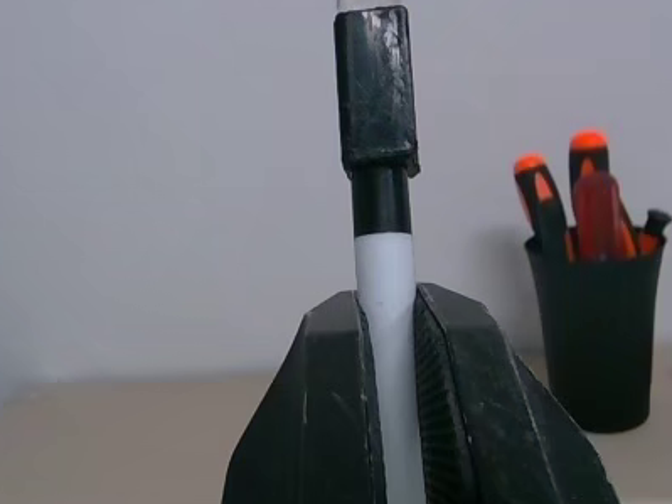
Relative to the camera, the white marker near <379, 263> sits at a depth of 9.8 cm.
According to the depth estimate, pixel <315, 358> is 7.6 cm from the camera.
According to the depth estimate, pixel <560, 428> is 6.6 cm from the camera.
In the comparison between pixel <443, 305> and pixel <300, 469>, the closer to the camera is pixel <300, 469>.
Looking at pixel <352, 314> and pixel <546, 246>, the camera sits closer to pixel <352, 314>.
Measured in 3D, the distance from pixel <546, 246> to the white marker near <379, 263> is 33.9 cm.
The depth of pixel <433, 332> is 8.1 cm.
